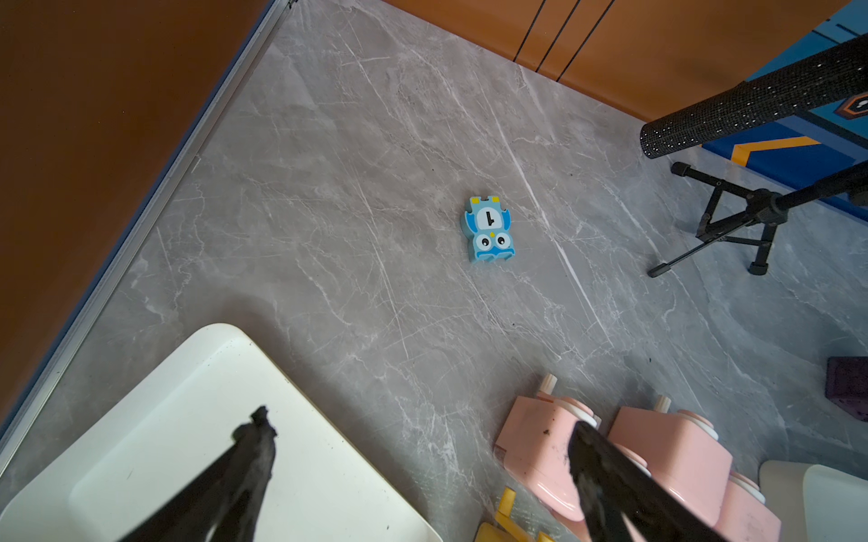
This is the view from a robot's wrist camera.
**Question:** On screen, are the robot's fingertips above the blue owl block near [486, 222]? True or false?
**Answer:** False.

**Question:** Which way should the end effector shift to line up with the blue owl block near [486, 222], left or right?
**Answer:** With the gripper as reference, the blue owl block near [486, 222] sits to the right.

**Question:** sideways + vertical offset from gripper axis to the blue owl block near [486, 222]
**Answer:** To center the blue owl block near [486, 222] on the tool axis, the gripper moves 6.8cm right and 2.4cm down.

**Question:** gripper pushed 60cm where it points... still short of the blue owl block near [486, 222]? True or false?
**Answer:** False.

